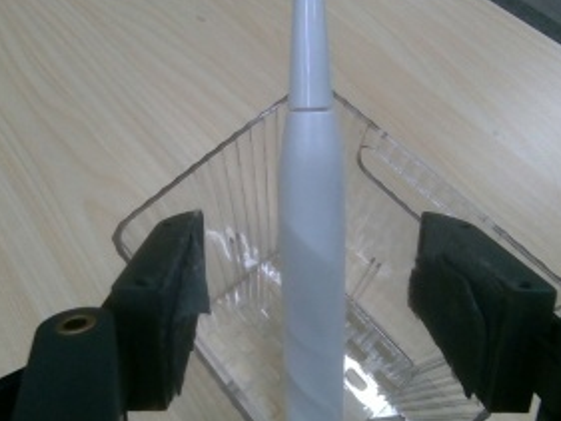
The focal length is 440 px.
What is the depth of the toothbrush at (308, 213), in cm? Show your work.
Real span ~ 2.2 cm
Edge pixels: (280, 213), (344, 213)
Span in the image = 344 - 280 = 64 px
Distance = focal length * real span / span in the image = 440 * 2.2 / 64 = 15.1 cm
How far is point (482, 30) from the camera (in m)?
0.341
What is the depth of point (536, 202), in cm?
26.9
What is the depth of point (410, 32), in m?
0.338
